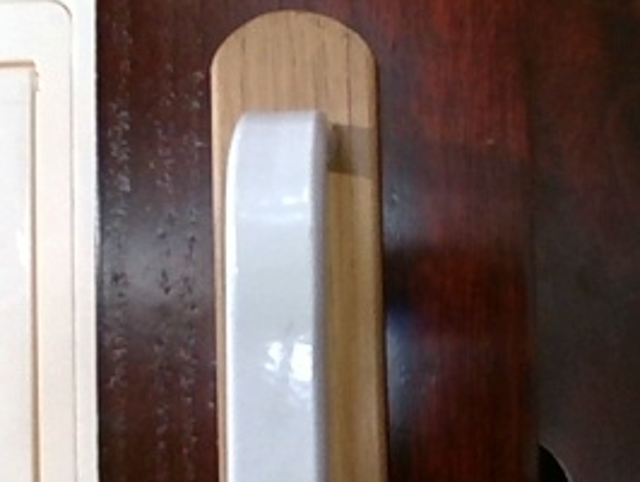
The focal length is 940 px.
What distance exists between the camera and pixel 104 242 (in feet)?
0.544

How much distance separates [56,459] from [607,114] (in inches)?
7.39

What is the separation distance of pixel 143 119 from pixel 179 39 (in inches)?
0.60

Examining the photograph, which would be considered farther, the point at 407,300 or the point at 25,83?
the point at 25,83

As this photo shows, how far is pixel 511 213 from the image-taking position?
159 mm

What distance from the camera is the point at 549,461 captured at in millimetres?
258

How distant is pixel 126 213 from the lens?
0.542ft

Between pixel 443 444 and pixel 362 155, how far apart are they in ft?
0.169

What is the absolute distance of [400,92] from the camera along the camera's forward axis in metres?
0.159

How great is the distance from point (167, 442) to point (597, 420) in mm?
140

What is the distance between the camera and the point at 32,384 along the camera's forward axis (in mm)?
278

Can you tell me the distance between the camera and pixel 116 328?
0.544 feet

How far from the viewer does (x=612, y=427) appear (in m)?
0.256

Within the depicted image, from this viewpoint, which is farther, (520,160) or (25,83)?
(25,83)

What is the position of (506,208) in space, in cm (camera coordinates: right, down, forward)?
(3.2, -0.5, 15.9)

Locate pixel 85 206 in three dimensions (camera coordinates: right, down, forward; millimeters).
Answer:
(-69, -10, 277)

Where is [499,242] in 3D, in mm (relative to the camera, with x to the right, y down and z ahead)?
(31, 0, 159)

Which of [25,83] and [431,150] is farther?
[25,83]

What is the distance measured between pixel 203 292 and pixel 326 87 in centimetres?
4.1

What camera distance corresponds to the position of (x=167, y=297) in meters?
0.164

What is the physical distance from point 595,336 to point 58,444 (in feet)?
0.520
